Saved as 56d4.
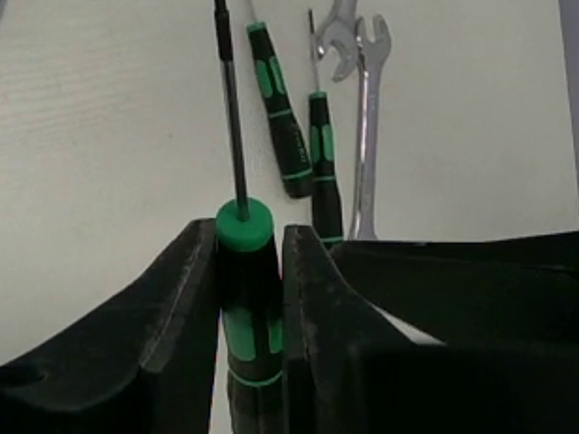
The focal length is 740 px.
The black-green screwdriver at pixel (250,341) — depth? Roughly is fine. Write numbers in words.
Fifteen centimetres
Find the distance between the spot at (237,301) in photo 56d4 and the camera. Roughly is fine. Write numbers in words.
Fifteen centimetres
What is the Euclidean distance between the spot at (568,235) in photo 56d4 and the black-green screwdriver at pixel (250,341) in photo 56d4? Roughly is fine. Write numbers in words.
Nine centimetres
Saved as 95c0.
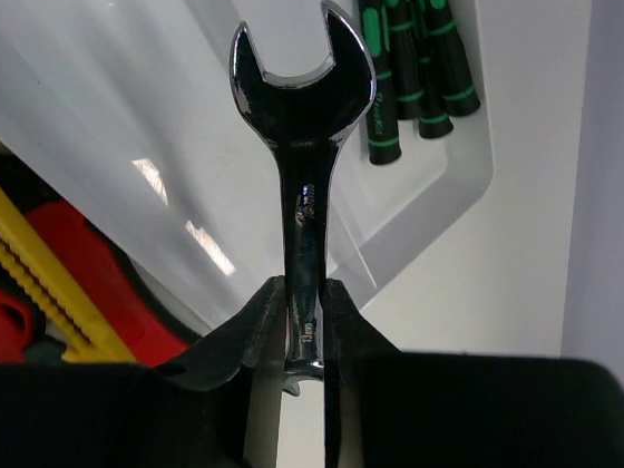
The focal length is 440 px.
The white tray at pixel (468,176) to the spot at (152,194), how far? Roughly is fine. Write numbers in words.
Twenty centimetres
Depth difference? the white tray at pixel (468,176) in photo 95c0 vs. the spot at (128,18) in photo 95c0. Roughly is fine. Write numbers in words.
Thirteen centimetres
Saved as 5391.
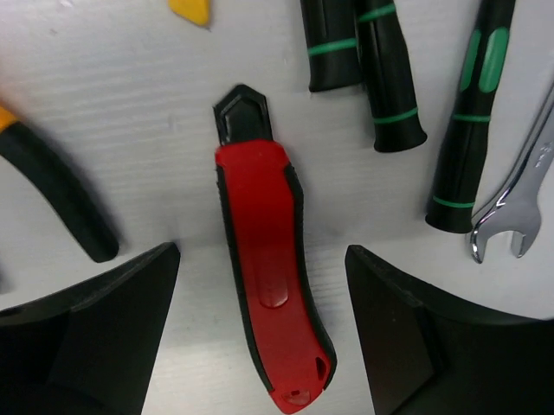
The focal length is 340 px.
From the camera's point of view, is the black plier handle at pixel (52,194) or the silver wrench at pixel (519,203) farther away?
The silver wrench
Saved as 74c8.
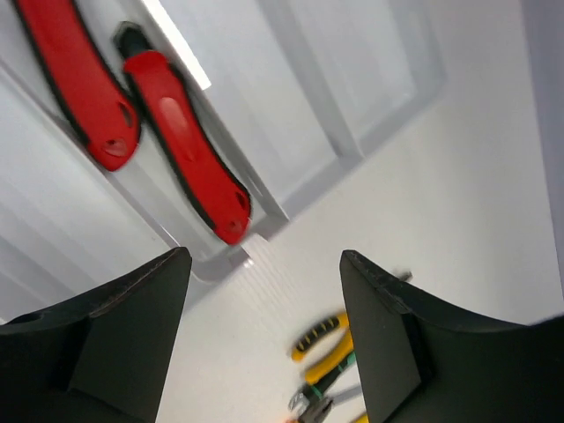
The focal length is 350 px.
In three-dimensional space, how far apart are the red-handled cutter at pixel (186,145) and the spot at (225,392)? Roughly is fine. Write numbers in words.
Twenty-five centimetres
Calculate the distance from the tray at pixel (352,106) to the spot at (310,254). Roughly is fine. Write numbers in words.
Fourteen centimetres
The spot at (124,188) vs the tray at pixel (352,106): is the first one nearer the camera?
Yes
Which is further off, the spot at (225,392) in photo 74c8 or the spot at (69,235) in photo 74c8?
The spot at (225,392) in photo 74c8
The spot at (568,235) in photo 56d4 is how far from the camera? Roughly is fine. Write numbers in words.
Nineteen centimetres
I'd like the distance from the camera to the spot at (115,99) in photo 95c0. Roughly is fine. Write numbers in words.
Sixteen centimetres
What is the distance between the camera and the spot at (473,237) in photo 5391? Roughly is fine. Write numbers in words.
Sixteen centimetres
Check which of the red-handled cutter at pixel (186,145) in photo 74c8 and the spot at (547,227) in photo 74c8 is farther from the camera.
The spot at (547,227) in photo 74c8
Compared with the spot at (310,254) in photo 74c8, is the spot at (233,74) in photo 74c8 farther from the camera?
No
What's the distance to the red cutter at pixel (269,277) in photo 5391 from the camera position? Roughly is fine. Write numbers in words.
Fourteen centimetres
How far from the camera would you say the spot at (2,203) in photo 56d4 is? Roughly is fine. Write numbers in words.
Thirty centimetres
